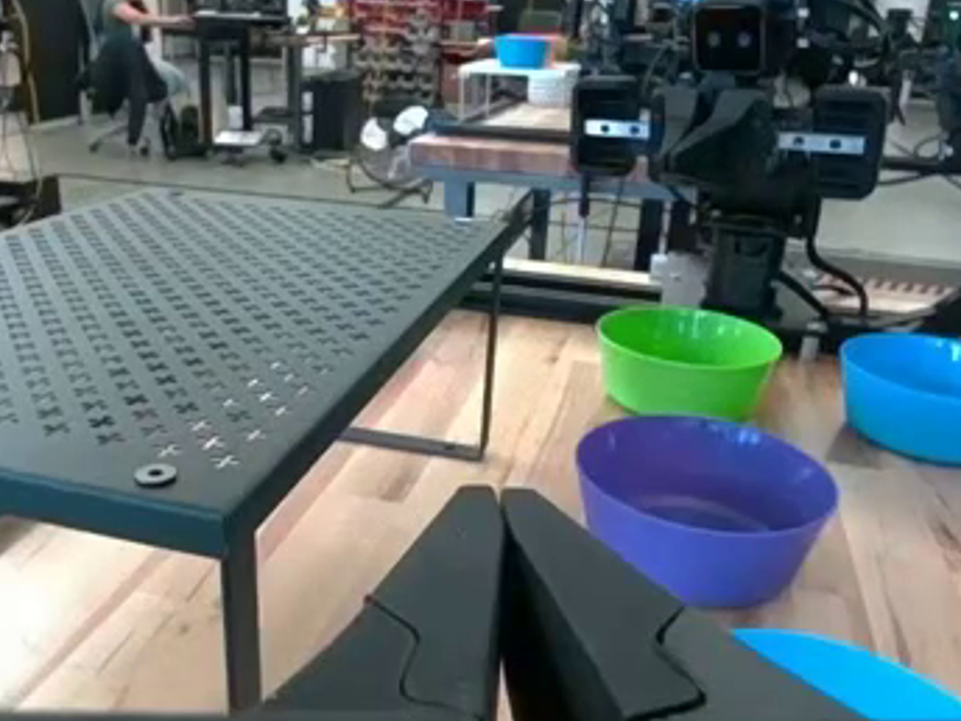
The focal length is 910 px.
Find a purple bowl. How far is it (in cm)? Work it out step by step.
Location: (702, 498)
Edge pixels: (587, 432), (800, 560)
Apparent size = √((800 - 587)² + (560 - 432)²) = 249 px
True size ≈ 11.9 cm
Depth = focal length × true size / apparent size = 910 × 11.9 / 249 = 43.5 cm
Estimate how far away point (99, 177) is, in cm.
374.9
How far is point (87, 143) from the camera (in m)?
4.152
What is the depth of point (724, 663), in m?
0.065
